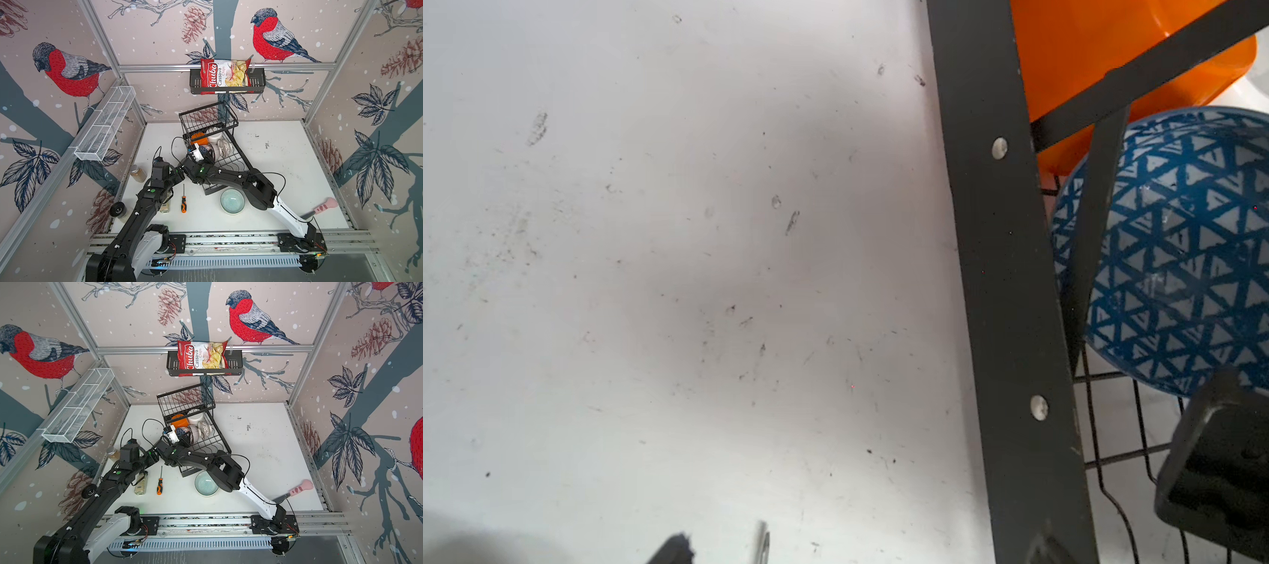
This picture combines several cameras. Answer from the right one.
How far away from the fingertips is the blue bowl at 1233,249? Around 20.2 centimeters to the blue bowl at 1233,249.
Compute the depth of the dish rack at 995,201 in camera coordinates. That's 20.7 centimeters.
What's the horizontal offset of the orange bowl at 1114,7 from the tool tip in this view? 10.7 centimeters right, more or less.
